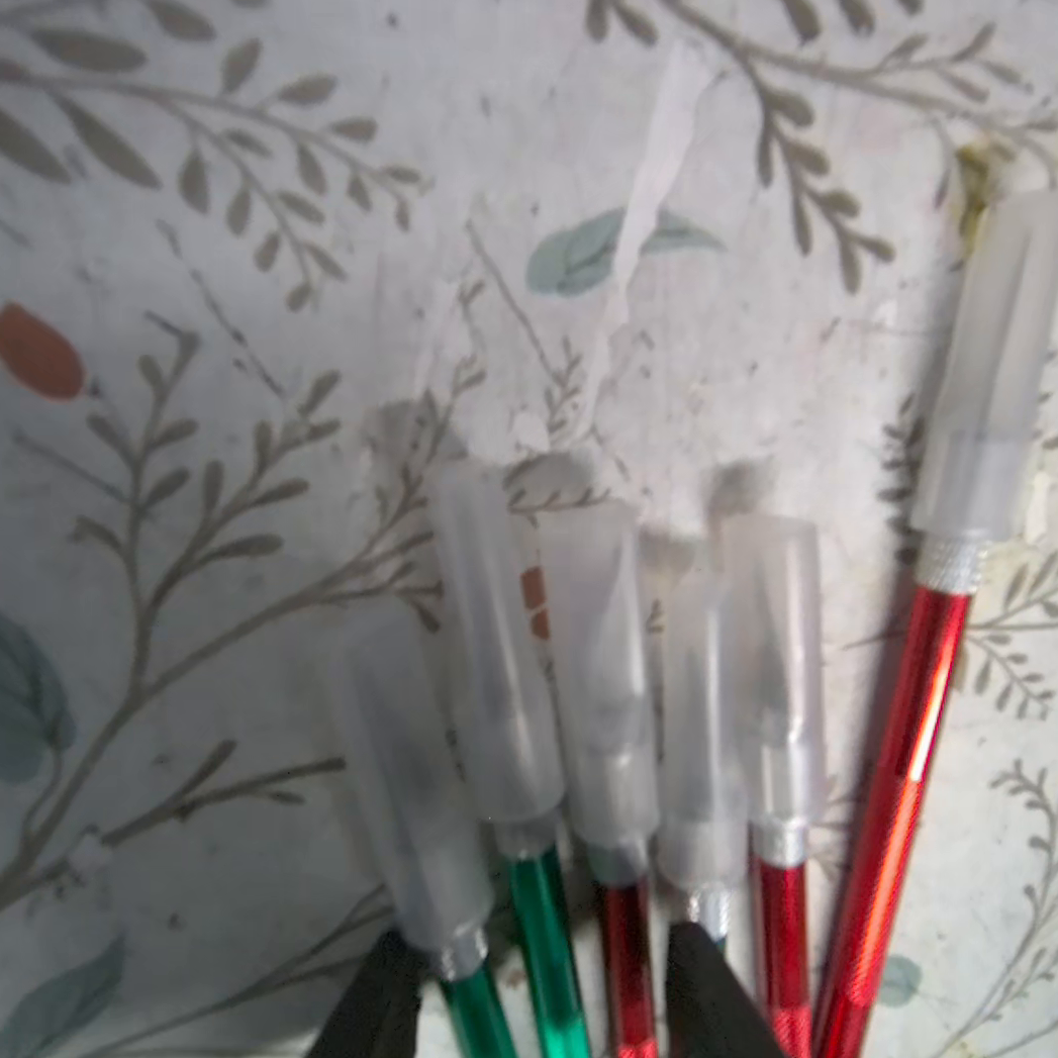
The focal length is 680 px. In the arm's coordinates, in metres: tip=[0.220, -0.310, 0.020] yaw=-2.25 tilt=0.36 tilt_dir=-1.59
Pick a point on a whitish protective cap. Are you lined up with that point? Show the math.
Whitish protective cap: at (978, 431)
Going straight down, the gripper lands at: (536, 956)
Offset right in the image: about 0.057 m
Offset up in the image: about 0.068 m
Image right, in the arm's axes = (cos(yaw), sin(yaw)) = (cos(-2.25), sin(-2.25)) = (-0.628, -0.778)
Image up, in the arm's axes = (-sin(yaw), cos(yaw)) = (0.778, -0.628)
Move = offset right * image right + offset up * image up = 0.057 * (-0.628, -0.778) + 0.068 * (0.778, -0.628) = (0.017, -0.087) m
Goal = tip + move = (0.220, -0.310) + (0.017, -0.087) = (0.237, -0.397) m
Length of the move = sqrt(0.017^2 + (-0.087)^2) = 0.089 m
Lined up (within 0.02 m)? 0.089 >= 0.02, so no
